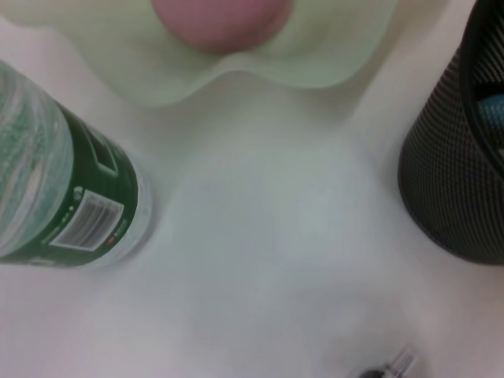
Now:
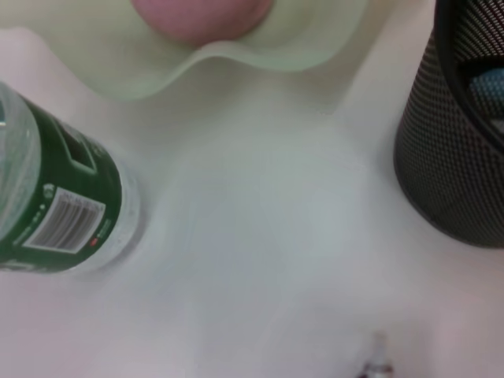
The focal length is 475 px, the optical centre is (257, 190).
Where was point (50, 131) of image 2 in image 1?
[80, 135]
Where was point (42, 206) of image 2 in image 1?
[71, 208]
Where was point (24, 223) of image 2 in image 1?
[54, 223]
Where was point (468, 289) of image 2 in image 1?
[462, 301]
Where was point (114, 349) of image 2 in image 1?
[120, 342]
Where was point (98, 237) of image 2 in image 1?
[114, 236]
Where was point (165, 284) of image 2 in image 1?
[173, 282]
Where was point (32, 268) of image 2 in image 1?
[52, 264]
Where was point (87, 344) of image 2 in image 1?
[93, 336]
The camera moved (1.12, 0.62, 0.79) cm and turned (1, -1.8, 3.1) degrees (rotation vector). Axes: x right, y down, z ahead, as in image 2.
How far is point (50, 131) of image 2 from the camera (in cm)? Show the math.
Match in image 1: (80, 135)
Lens distortion: small
Without the rotation = (80, 135) rotated by (-1, 1.8, -3.1) degrees = (95, 153)
Shift in x = 95 - 50 = 45 px
Pixels from centre = 95 - 257 = -162 px
Depth = (focal length × move right - pixels from centre × move ahead) / shift = (475 × 1.12 - (-162) × 0.79) / 45 = (532 - (-127.98)) / 45 = 659.98 / 45 = 14.7 cm
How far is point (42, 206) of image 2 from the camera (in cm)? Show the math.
Match in image 1: (71, 208)
Lens distortion: small
Without the rotation = (71, 208) rotated by (-1, 1.8, -3.1) degrees = (89, 226)
Shift in x = 89 - 42 = 47 px
Pixels from centre = 89 - 257 = -168 px
Depth = (focal length × move right - pixels from centre × move ahead) / shift = (475 × 1.12 - (-168) × 0.79) / 47 = (532 - (-132.72)) / 47 = 664.72 / 47 = 14.1 cm
